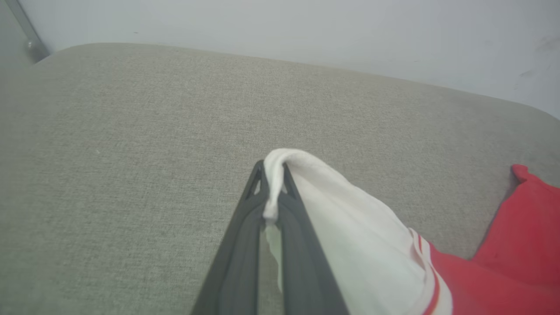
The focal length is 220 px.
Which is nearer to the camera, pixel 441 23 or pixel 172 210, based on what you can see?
pixel 172 210

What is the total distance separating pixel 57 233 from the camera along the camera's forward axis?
0.149 metres

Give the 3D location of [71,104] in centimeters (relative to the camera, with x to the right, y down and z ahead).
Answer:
(-23.6, -5.3, 23.6)

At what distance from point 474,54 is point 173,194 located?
2.602 ft

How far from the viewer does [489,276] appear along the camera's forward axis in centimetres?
17.3

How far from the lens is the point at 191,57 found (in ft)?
1.168

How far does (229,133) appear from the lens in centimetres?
23.2

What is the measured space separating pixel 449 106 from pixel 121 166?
476mm

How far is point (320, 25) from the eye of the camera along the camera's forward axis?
0.514m

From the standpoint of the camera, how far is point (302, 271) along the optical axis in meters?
0.059

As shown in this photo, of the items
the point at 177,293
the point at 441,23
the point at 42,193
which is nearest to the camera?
the point at 177,293

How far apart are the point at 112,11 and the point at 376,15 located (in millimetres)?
631

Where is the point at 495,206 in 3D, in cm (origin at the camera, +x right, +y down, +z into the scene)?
(23.9, 6.1, 22.3)

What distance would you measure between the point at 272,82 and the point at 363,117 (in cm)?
14.1

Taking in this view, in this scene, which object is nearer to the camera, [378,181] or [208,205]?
[208,205]

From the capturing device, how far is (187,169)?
0.644 feet

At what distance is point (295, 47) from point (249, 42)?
120mm

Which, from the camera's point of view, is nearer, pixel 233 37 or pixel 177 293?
pixel 177 293

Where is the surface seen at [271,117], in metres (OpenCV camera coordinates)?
(-0.008, -0.041, 0.262)

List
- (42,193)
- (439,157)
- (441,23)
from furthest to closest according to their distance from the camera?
(441,23)
(439,157)
(42,193)

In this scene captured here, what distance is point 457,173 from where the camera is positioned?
0.246 meters

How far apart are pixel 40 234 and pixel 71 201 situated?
0.029 meters

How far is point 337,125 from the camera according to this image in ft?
0.882
